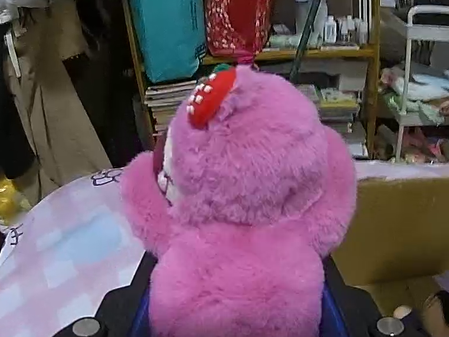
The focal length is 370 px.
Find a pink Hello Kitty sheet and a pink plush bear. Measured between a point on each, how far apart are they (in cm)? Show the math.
Pink Hello Kitty sheet: at (73, 249), depth: about 36.9 cm
Pink plush bear: at (250, 190), depth: about 9.1 cm
Difference in the image plane: about 20.6 cm
Depth difference = 36.9 - 9.1 = 27.8 cm
Straight-line distance = sqrt(difference in the image plane^2 + depth difference^2) = sqrt(20.6^2 + 27.8^2) = 34.6 cm
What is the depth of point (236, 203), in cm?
9.2
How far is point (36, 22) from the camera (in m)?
0.807
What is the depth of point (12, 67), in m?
0.790
